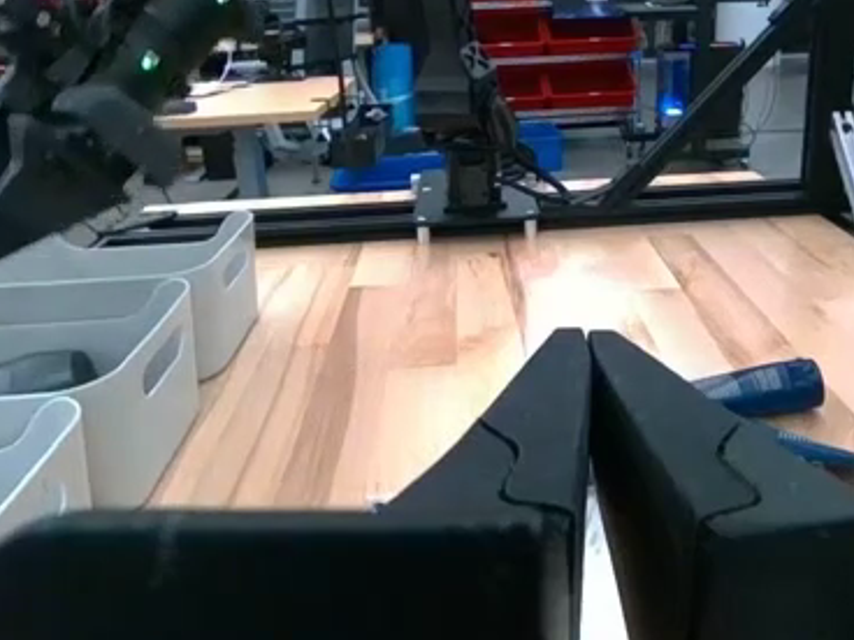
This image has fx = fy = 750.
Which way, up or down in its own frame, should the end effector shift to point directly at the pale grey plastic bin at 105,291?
The gripper should go down.
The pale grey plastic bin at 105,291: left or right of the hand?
Easy: left.
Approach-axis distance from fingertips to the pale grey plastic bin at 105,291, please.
324 millimeters.
